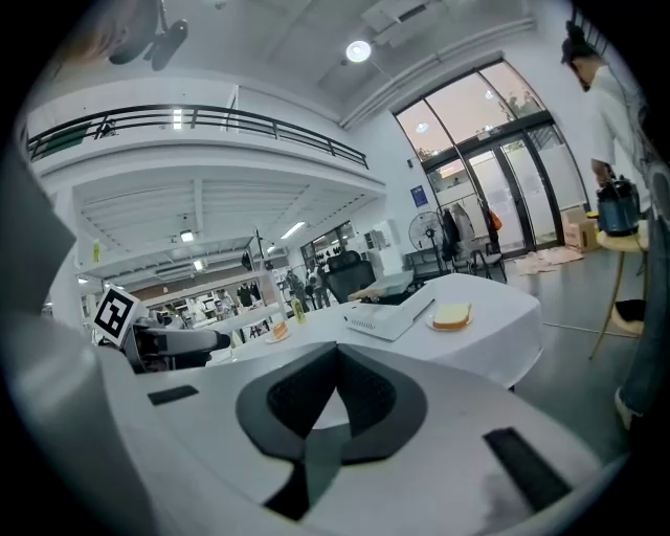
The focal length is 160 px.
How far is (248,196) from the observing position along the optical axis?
8.535 feet

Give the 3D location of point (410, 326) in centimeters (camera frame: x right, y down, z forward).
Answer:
(25.7, 21.7, 48.5)

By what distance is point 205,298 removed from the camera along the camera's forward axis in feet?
16.209

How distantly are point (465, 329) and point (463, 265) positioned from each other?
11.574 feet

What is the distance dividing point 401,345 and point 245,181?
288.6 centimetres

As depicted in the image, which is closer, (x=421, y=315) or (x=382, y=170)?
(x=421, y=315)

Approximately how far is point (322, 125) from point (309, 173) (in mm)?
2603

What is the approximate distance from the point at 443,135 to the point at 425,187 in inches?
57.94

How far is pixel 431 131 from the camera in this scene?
2855 mm

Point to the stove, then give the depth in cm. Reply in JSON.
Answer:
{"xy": [389, 317], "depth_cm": 45.2}

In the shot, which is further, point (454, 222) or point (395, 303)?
point (454, 222)

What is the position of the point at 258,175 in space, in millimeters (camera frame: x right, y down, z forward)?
(-1031, -1163, 1813)

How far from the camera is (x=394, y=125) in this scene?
3.266 meters

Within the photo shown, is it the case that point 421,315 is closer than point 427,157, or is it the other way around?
point 421,315

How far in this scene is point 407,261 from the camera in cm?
370.6

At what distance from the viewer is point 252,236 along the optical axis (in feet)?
5.188

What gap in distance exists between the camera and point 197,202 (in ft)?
5.847

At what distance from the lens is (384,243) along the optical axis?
3891mm
